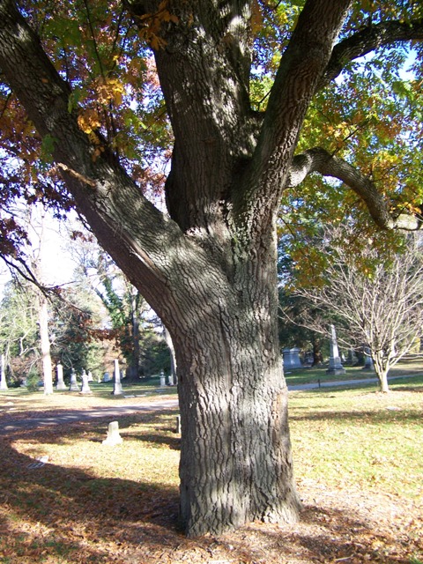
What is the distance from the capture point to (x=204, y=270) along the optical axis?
4199mm

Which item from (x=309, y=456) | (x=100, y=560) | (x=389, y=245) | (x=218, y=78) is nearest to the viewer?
(x=100, y=560)

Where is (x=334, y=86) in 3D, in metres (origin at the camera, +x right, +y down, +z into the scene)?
(2.15, -3.41, 8.05)

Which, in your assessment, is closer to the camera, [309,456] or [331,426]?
[309,456]

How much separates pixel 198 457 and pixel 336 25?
4.10 meters

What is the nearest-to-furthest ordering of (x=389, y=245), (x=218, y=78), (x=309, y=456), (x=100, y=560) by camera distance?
(x=100, y=560) < (x=218, y=78) < (x=309, y=456) < (x=389, y=245)

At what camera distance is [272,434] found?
4223 millimetres

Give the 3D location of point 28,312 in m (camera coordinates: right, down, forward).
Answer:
(-11.34, 1.89, 28.62)

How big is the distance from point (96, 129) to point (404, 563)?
4.64 metres

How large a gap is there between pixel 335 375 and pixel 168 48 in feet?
76.7

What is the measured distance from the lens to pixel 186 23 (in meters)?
4.50

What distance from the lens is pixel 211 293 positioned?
13.7 ft

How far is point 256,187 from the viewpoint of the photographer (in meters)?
4.34

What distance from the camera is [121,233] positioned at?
3977 mm

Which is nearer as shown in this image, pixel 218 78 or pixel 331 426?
pixel 218 78

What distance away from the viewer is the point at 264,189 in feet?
14.3

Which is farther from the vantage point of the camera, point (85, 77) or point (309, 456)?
point (85, 77)

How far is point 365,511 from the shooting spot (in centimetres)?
459

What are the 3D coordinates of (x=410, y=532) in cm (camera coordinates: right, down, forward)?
(176, 222, 408)

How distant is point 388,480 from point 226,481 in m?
2.60

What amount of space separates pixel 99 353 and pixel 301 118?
150 ft

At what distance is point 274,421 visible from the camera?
4250mm

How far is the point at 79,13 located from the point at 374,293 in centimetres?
1116
